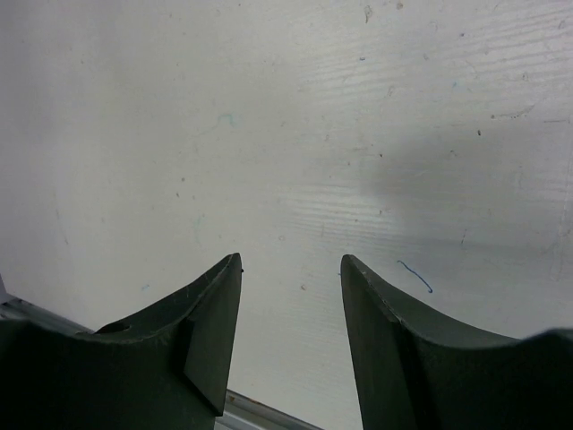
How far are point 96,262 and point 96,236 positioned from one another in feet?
0.12

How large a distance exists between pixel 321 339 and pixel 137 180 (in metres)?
0.20

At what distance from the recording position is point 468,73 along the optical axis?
0.499 feet

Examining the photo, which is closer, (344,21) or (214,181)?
(344,21)

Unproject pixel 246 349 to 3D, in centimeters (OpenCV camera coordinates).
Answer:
(-3.8, 10.4, 28.2)

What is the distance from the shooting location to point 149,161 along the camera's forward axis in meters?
0.28

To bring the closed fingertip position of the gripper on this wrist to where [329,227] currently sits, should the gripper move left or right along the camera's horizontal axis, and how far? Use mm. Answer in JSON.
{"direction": "right", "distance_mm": 23}

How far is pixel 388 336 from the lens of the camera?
0.08m

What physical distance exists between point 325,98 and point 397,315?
5.46 inches

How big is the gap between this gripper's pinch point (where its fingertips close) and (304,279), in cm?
8.5

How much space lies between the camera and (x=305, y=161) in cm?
20.7

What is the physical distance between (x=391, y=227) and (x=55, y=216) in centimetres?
39.2

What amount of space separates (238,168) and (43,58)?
0.816 feet

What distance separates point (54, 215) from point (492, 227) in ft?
1.45

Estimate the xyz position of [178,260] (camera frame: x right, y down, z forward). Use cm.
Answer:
(-9.8, 3.4, 29.9)

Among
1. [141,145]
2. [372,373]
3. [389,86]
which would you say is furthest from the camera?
[141,145]

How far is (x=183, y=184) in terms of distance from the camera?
270mm

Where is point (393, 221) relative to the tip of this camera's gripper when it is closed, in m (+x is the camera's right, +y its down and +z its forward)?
(0.055, -0.017, 0.039)

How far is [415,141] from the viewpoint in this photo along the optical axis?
6.74 inches

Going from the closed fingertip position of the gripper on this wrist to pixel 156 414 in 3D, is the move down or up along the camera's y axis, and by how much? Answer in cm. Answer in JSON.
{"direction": "down", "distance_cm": 1.8}

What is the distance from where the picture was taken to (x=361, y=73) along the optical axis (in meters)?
0.18

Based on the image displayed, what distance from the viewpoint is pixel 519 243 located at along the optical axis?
0.521 feet

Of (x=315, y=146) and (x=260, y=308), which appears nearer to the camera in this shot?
(x=315, y=146)

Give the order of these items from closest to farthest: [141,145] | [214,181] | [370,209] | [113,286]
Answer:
[370,209]
[214,181]
[141,145]
[113,286]

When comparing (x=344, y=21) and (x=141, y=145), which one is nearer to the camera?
(x=344, y=21)

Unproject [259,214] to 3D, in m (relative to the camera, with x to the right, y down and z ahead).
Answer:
(-0.023, -0.004, 0.237)

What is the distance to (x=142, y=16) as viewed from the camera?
0.806 feet
